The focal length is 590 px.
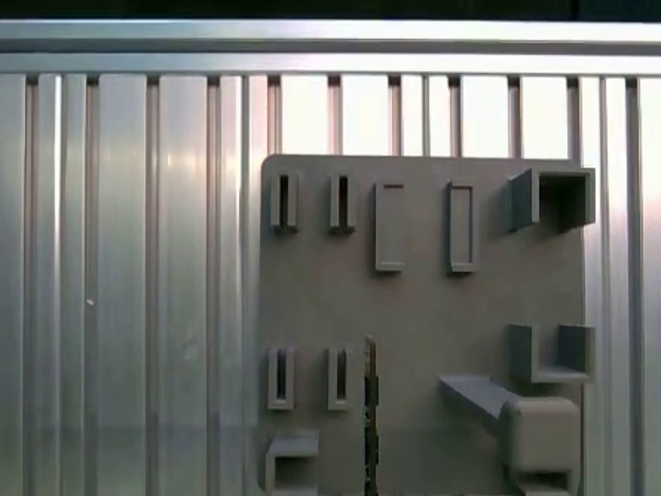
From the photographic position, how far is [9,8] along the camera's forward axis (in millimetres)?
1220

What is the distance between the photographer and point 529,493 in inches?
13.00

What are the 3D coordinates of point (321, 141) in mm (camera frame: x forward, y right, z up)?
(390, -6, 69)

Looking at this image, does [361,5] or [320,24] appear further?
[361,5]

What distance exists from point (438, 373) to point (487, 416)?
0.10 meters

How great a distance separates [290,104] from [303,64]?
2.8 cm

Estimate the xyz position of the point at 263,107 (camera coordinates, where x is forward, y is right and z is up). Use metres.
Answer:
(0.393, -0.044, 0.091)

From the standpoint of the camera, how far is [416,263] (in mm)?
377

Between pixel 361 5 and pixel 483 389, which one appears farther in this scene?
pixel 361 5

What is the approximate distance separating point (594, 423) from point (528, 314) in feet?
0.28

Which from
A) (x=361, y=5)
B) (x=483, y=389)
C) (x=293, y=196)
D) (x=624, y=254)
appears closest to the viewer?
(x=483, y=389)

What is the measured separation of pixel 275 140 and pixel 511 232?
16.4cm

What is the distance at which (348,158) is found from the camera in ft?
1.26

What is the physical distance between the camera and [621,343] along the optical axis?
0.38 meters

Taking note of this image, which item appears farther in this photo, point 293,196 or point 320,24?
point 320,24

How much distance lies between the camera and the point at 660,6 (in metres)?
1.27

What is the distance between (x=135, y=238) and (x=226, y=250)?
59 mm

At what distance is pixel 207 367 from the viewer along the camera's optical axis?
375mm

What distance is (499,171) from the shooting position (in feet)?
1.26

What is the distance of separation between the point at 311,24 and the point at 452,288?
0.20 meters

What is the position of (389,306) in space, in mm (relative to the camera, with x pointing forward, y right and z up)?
(374, 38, -38)

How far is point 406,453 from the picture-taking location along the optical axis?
0.37 metres

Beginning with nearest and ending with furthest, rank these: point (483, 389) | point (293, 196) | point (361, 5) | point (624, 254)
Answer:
point (483, 389)
point (293, 196)
point (624, 254)
point (361, 5)
